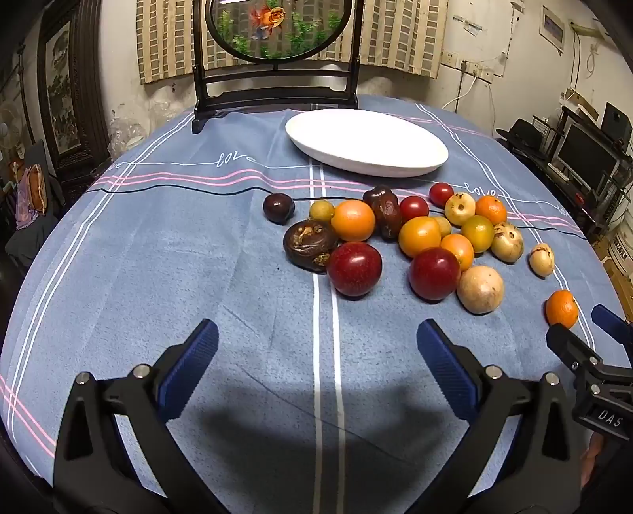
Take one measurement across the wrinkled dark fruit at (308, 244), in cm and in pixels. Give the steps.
Real size ≈ 4.1 cm
Opposite edges: (301, 266), (317, 220)
Size in pixels = √((317 - 301)² + (266 - 220)²) = 49 px
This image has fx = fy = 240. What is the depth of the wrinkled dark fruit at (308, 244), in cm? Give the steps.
Depth = focal length × real size / size in pixels = 240 × 4.1 / 49 = 20.1 cm
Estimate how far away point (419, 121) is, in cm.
46.6
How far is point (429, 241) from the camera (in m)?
0.187
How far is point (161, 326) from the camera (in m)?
0.146
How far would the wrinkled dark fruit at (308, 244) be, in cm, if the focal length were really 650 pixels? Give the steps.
Depth = focal length × real size / size in pixels = 650 × 4.1 / 49 = 54.4 cm
